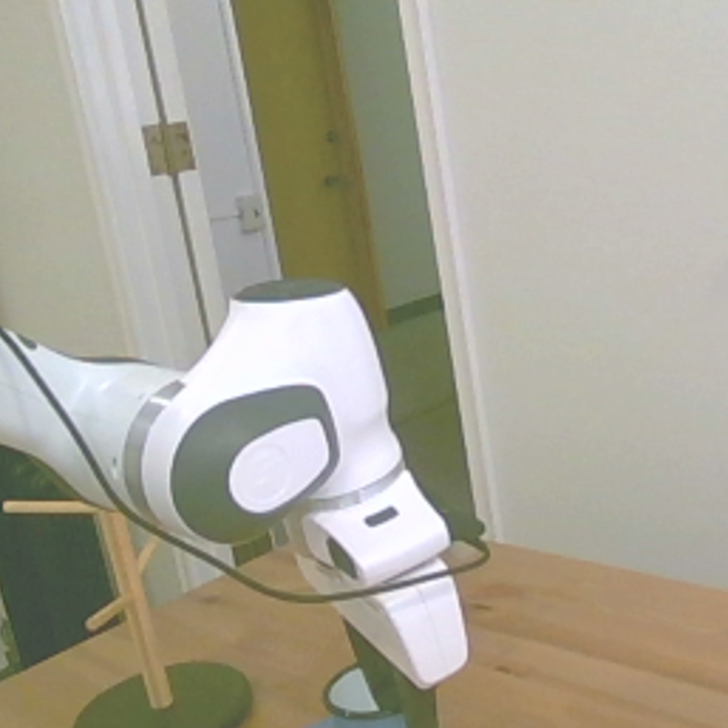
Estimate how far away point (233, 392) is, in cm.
63.5
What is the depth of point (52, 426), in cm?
66.7
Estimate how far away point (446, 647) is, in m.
0.703
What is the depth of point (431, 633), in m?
0.696
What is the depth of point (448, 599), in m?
0.701
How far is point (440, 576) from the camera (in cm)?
70.1
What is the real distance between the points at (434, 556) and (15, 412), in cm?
26.0
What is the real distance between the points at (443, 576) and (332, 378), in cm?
14.2
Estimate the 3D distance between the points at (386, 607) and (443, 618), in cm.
3.8
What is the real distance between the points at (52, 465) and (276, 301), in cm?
17.1
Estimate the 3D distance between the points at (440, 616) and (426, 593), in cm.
1.8
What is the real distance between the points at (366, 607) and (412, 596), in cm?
6.8
